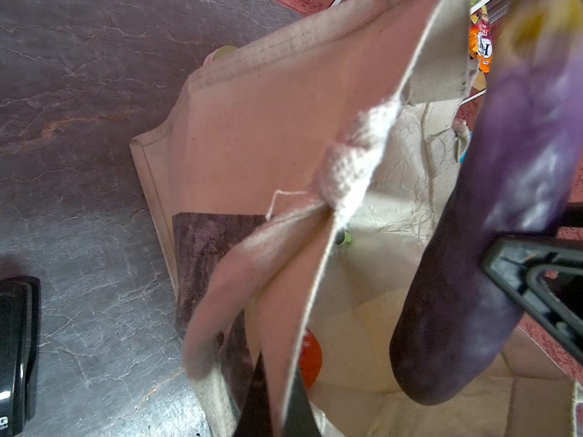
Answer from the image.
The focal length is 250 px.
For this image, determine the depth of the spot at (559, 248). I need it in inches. It's roughly 3.5in from the lens.
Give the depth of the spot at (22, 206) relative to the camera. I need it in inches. The spot at (22, 206) sits about 8.0in away.
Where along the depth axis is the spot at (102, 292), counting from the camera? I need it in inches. I'd say 8.9in.
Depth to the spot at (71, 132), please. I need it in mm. About 234mm.
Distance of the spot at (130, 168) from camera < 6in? no
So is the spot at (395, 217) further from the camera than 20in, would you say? no
